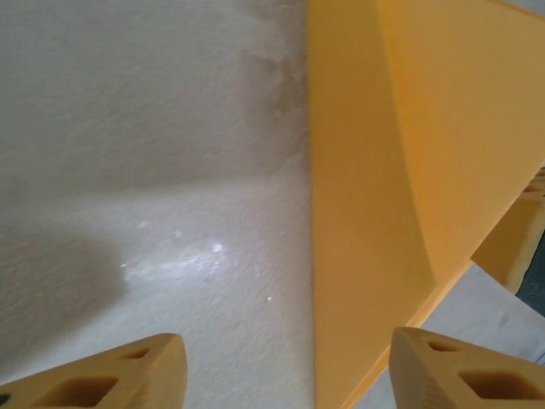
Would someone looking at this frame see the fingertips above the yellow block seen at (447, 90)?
No.

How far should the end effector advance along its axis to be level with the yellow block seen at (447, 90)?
4cm forward.

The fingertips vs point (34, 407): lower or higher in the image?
The fingertips are higher in the image.

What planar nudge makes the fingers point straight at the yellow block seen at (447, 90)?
The move is 4cm to the right and 5cm up.

